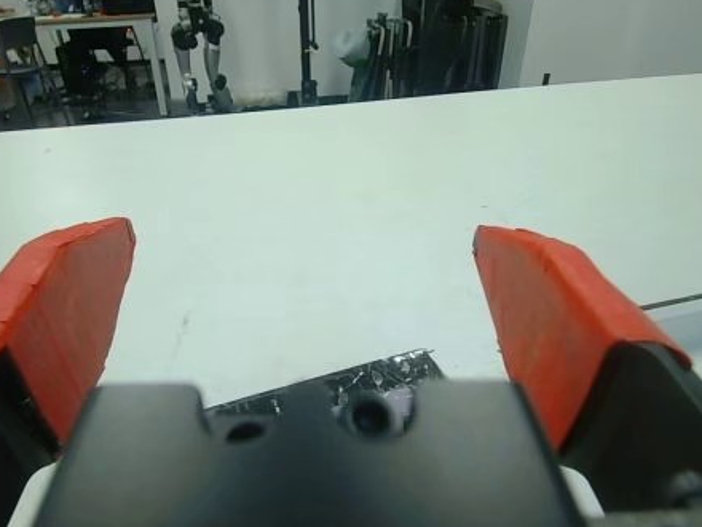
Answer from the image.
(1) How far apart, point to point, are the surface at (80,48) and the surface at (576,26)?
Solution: 259.5 cm.
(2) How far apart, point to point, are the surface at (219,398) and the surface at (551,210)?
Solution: 28.9 cm.
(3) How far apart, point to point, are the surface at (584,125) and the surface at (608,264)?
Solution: 33.2 cm.
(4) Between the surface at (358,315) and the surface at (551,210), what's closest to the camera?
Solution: The surface at (358,315).
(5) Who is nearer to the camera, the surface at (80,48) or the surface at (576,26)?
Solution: The surface at (576,26).
